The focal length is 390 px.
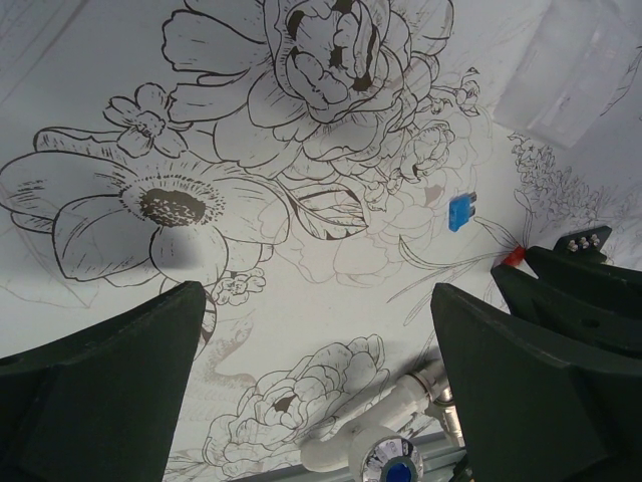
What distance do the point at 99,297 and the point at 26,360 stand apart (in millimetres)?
78

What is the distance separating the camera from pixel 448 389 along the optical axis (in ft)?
0.969

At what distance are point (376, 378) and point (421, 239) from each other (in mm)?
117

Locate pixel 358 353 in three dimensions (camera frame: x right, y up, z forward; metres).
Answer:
(0.024, -0.072, 0.254)

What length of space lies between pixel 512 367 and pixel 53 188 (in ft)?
0.453

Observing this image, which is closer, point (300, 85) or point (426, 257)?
point (300, 85)

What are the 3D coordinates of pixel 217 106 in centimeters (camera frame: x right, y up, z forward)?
(-3.5, 4.5, 13.2)

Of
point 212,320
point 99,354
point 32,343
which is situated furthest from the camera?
point 212,320

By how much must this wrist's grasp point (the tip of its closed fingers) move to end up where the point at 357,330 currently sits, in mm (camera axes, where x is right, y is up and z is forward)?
(28, -36, 90)

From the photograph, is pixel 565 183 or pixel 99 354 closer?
pixel 99 354

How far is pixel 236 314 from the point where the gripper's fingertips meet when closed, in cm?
5.2

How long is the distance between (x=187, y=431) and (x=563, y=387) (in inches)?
7.95

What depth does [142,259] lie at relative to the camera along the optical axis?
14.8cm

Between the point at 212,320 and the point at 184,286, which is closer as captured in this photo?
the point at 184,286

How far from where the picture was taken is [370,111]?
0.161m

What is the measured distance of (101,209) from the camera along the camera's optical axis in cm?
13.1

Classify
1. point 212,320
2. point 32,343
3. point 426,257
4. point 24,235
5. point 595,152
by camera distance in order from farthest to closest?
point 595,152 > point 426,257 > point 212,320 > point 32,343 > point 24,235

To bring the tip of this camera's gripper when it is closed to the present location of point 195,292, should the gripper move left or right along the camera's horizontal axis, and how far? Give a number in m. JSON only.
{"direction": "left", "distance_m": 0.039}

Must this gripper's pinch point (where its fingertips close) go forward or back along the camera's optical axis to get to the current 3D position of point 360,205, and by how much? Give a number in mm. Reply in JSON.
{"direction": "forward", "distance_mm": 36}

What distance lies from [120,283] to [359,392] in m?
0.191

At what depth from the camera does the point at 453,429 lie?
30.8cm

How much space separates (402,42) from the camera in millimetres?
151

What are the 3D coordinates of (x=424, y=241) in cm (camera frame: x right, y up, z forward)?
(5.9, 0.0, 22.4)

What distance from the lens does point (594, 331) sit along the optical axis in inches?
7.78

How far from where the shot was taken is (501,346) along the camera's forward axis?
9.3 cm

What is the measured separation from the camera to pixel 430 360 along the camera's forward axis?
0.994 ft

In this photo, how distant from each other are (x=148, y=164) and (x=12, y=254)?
0.052 metres
